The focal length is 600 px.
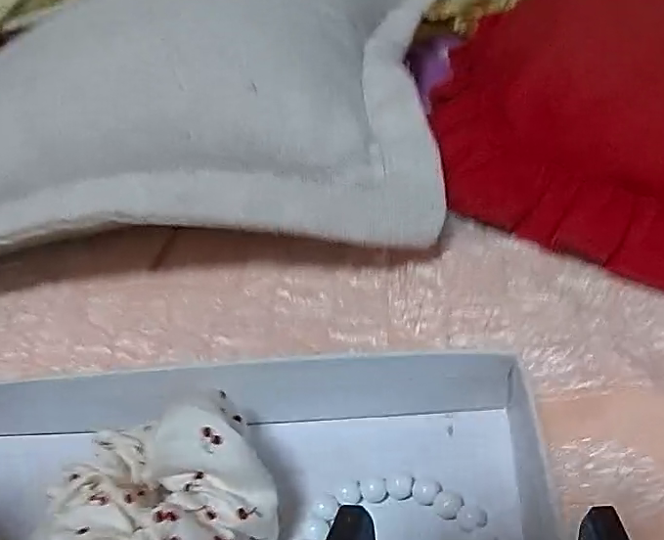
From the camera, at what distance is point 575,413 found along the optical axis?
0.692 ft

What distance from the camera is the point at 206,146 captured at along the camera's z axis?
0.271 meters

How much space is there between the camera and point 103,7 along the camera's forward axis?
0.354m

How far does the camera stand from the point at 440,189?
0.258 metres

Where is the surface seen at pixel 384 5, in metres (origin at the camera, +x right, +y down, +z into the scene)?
(0.031, -0.202, 0.428)

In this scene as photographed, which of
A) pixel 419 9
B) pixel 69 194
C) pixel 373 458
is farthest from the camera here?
pixel 419 9

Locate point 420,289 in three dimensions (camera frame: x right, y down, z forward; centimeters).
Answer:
(4.0, 0.9, 27.0)

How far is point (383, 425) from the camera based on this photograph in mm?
223

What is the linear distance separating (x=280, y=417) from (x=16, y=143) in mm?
217

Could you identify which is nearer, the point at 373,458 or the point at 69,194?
the point at 373,458

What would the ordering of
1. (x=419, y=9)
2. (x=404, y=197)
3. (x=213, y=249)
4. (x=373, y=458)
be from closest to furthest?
(x=373, y=458) < (x=404, y=197) < (x=213, y=249) < (x=419, y=9)

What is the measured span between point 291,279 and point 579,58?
7.67 inches

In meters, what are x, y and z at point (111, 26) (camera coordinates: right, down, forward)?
(-0.139, -0.149, 0.330)

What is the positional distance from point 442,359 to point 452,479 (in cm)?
4.3

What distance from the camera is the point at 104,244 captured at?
352mm

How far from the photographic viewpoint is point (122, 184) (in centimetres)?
27.9

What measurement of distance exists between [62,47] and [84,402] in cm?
22.3

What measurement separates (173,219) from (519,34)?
0.775 ft

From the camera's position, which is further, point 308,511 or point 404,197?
point 404,197

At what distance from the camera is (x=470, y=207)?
29.3 cm

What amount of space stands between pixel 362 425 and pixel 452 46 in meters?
0.338

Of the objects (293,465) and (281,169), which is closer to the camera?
(293,465)

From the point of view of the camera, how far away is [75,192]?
28.5 centimetres
